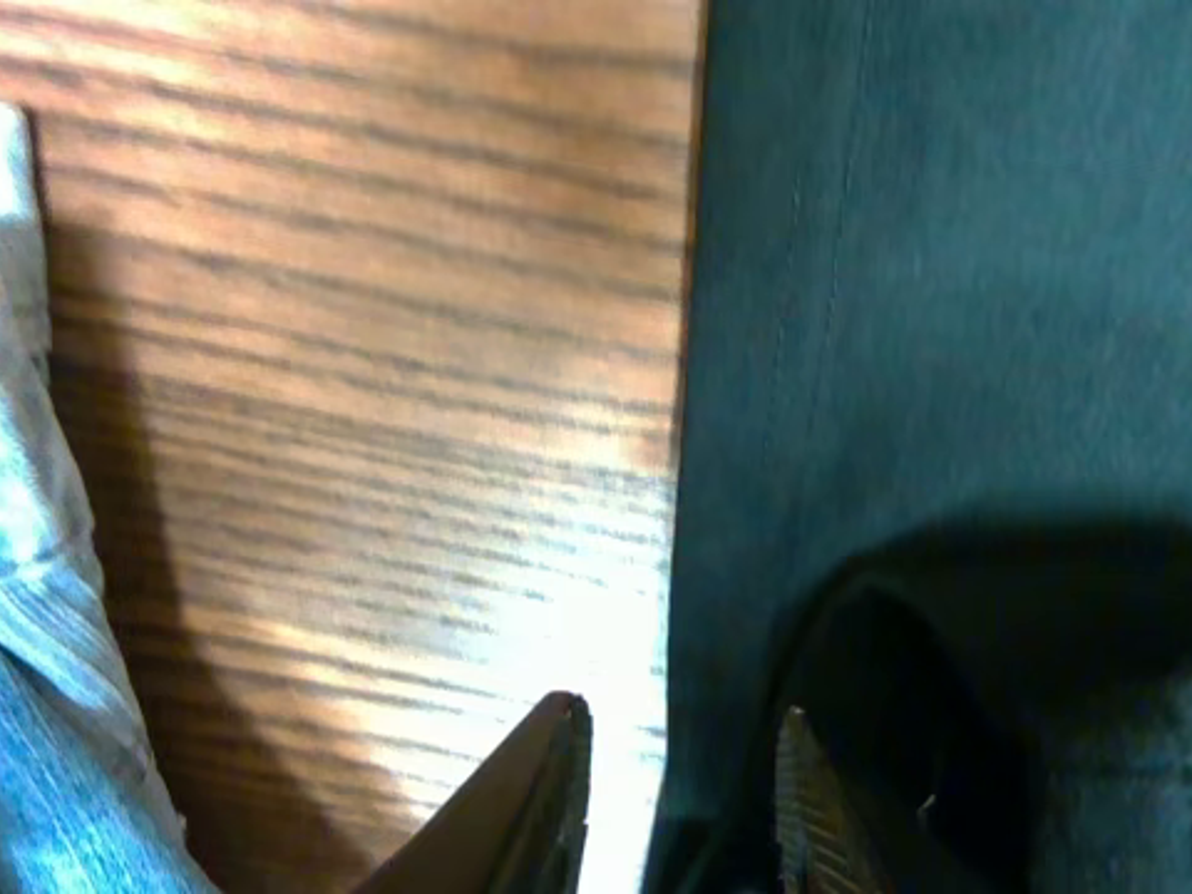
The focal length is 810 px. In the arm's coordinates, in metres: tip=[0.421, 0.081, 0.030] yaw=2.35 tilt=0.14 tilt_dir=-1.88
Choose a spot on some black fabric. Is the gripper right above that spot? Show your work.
Black fabric: pixel (1088, 257)
Going straight down, the gripper lands at: (699, 591)
Offset right in the picture ≈ 0.052 m
Offset up in the picture ≈ 0.053 m
Picture right, in the arm's axes = (cos(yaw), sin(yaw)) = (cos(2.35), sin(2.35)) = (-0.703, 0.711)
Picture up, in the arm's axes = (-sin(yaw), cos(yaw)) = (-0.711, -0.703)
Move = offset right * picture right + offset up * picture up = 0.052 * (-0.703, 0.711) + 0.053 * (-0.711, -0.703) = (-0.074, 0.000) m
Goal = tip + move = (0.421, 0.081) + (-0.074, 0.000) = (0.347, 0.081) m
Length of the move = sqrt((-0.074)^2 + 0.000^2) = 0.074 m
Lined up (within 0.02 m)? 0.074 >= 0.02, so no
